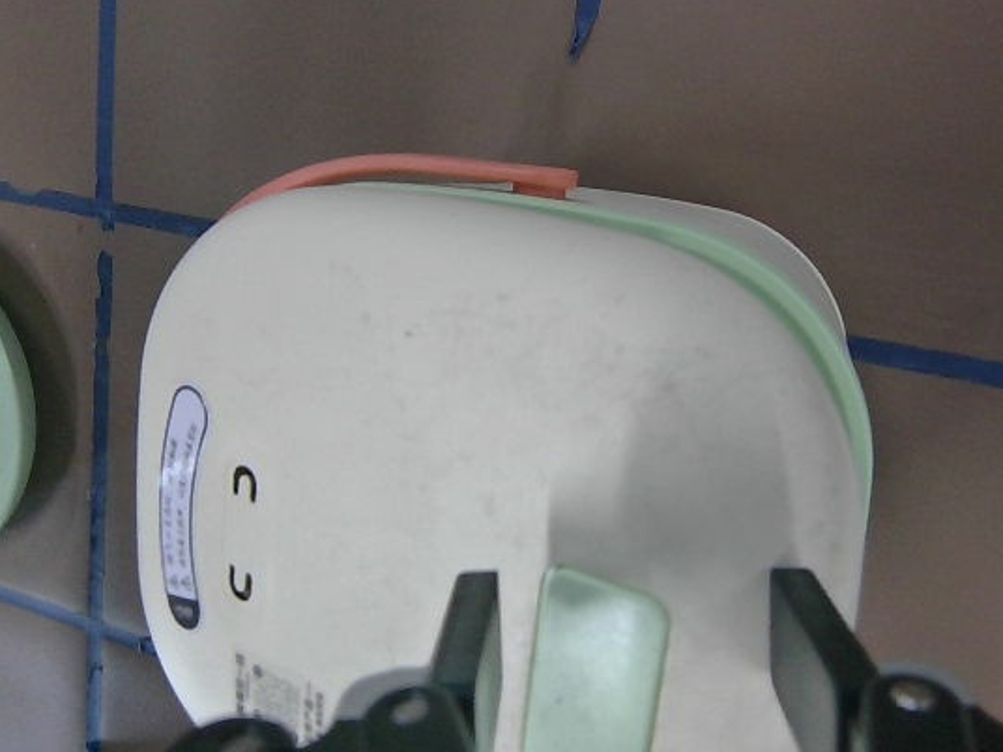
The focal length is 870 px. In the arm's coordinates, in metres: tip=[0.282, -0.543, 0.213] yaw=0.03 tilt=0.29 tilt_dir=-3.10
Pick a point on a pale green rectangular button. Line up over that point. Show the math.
Pale green rectangular button: pixel (597, 665)
Spot straight below the gripper: (663, 563)
Gap right in the picture ≈ -0.014 m
Gap up in the picture ≈ -0.022 m
Picture right, in the arm's axes = (cos(yaw), sin(yaw)) = (cos(0.03), sin(0.03)) = (1.000, 0.030)
Picture up, in the arm's axes = (-sin(yaw), cos(yaw)) = (-0.030, 1.000)
Move = gap right × picture right + gap up × picture up = -0.014 × (1.000, 0.030) + (-0.022) × (-0.030, 1.000) = (-0.013, -0.022) m
Target = tip + move = (0.282, -0.543) + (-0.013, -0.022) = (0.269, -0.565) m
Length of the move = √((-0.013)² + (-0.022)²) = 0.026 m
Lined up before moving (within 0.02 m)? 0.026 ≥ 0.02, so no
